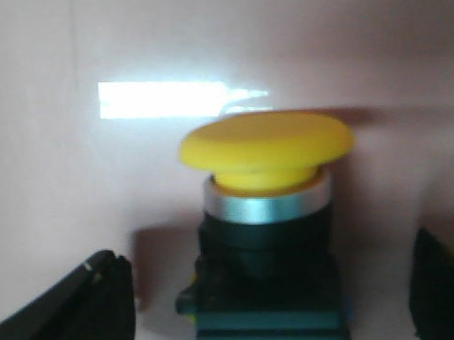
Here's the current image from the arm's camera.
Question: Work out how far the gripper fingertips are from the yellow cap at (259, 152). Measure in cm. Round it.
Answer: Looks like 4 centimeters.

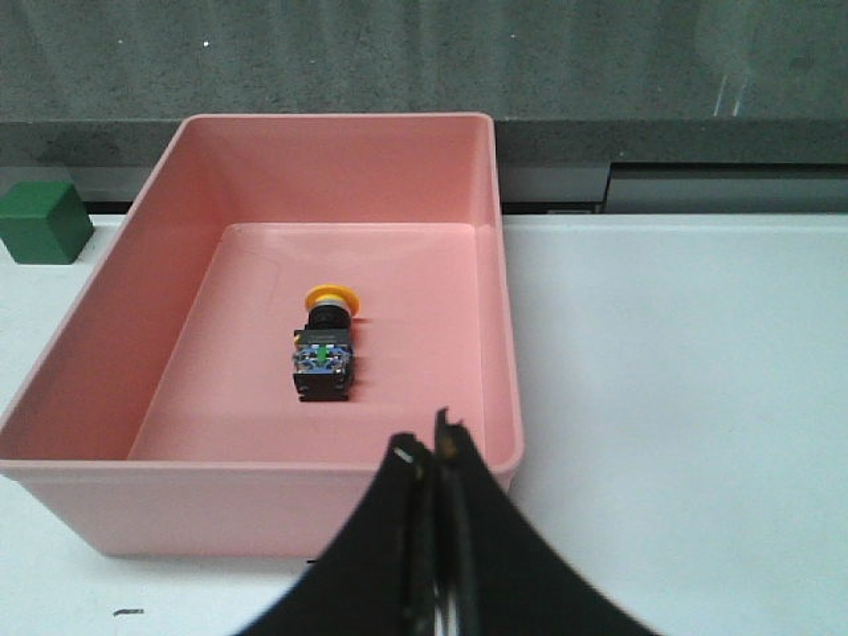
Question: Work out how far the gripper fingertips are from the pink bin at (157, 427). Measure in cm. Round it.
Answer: Looks like 35 centimeters.

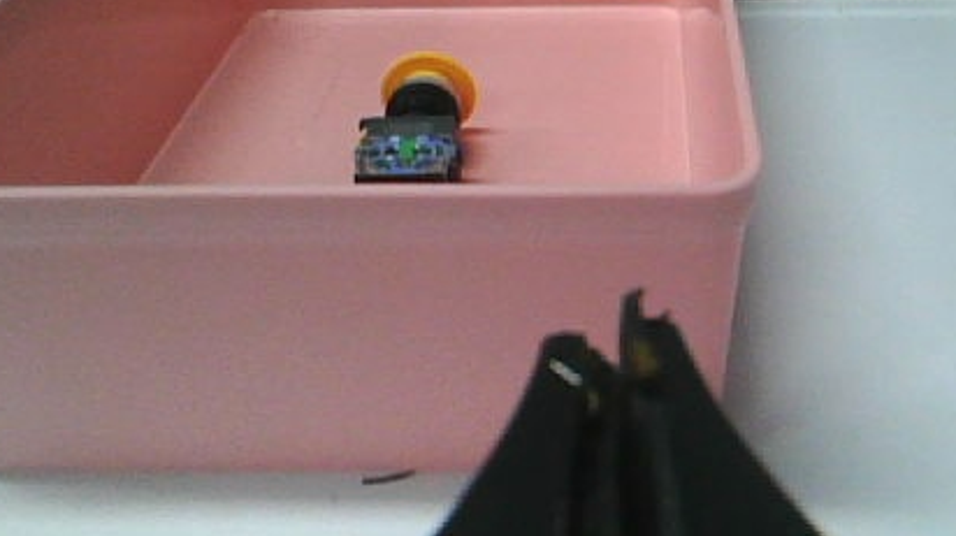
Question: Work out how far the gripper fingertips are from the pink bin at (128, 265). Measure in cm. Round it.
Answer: Looks like 21 centimeters.

